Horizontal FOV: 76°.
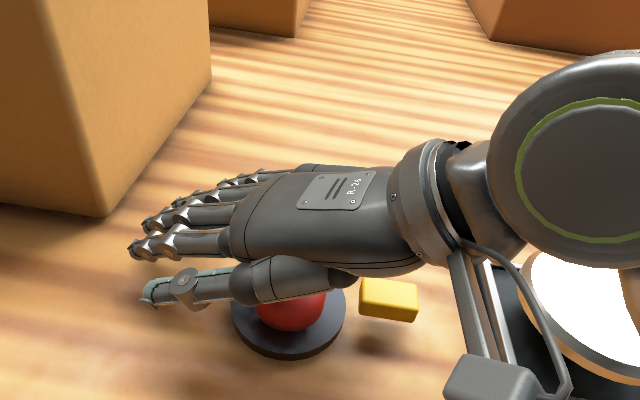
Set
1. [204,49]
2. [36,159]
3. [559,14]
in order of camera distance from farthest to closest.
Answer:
[559,14] > [204,49] > [36,159]

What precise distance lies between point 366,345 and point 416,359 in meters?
0.04

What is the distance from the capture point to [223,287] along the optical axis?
242 mm

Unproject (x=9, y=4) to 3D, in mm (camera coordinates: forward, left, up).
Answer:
(263, 198, 124)

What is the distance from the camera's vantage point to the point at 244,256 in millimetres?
239

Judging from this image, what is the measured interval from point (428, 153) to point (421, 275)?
0.686ft

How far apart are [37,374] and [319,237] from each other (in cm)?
21.9

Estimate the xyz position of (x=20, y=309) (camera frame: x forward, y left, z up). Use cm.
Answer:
(30.9, 22.4, -8.2)

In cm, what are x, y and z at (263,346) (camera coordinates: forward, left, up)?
(29.7, 4.1, -10.5)

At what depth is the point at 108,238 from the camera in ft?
1.21

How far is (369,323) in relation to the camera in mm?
333

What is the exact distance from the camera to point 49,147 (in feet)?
1.09

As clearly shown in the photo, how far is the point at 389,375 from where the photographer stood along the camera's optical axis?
30.1cm

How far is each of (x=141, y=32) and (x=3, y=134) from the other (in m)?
0.15

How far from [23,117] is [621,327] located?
45.4 cm

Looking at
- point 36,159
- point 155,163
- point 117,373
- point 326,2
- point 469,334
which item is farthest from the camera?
point 326,2

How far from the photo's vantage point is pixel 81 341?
0.968ft

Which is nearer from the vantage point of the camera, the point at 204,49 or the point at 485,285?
the point at 485,285

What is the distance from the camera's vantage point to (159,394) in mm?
273

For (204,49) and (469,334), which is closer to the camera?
(469,334)

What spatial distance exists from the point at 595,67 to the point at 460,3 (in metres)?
1.19

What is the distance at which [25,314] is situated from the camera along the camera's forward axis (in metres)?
0.31

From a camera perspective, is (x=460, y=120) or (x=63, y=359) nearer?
(x=63, y=359)
